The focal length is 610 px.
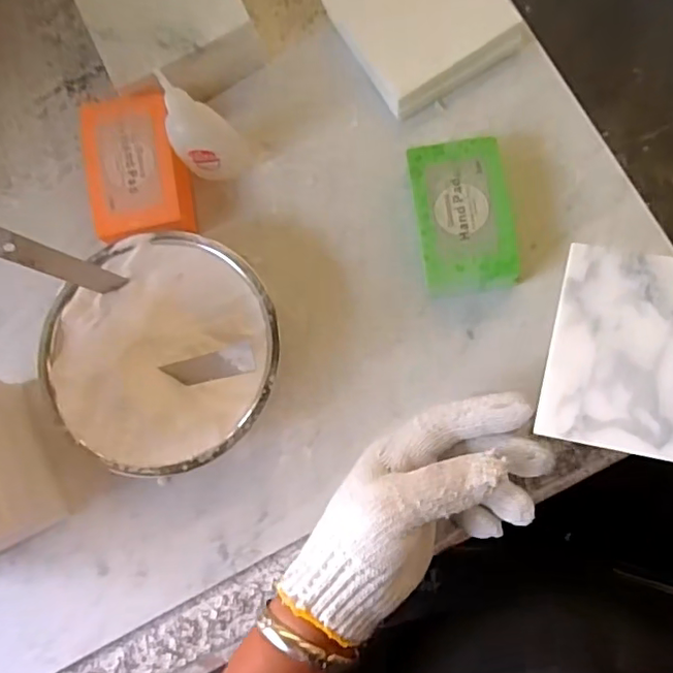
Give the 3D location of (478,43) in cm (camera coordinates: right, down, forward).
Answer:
(9.8, -19.8, 42.2)

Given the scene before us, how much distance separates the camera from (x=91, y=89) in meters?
0.497

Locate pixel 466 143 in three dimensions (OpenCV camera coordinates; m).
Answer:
(0.084, -0.123, 0.394)

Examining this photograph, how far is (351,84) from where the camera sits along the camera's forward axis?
44.8cm

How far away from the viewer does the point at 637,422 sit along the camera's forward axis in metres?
0.292

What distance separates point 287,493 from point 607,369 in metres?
0.215

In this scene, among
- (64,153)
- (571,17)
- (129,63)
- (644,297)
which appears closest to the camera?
(644,297)

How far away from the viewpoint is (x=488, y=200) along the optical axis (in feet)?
1.246

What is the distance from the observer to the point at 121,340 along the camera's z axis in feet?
1.321

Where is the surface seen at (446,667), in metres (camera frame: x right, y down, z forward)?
(0.062, 0.186, 0.325)

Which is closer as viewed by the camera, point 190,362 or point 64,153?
point 190,362

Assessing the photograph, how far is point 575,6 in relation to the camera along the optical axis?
1.341 metres

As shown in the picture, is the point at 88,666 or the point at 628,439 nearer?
the point at 628,439

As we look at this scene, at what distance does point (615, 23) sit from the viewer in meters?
1.295

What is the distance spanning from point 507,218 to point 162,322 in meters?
0.228

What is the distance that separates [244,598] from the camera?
398 mm

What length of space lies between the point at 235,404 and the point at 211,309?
6.5cm

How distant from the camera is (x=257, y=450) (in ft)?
1.328

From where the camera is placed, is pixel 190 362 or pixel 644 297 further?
pixel 190 362

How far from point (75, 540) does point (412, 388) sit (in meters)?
0.248

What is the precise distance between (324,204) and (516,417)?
0.206 m

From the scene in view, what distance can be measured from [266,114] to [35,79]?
189mm

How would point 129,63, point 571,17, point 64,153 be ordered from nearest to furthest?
point 129,63 → point 64,153 → point 571,17
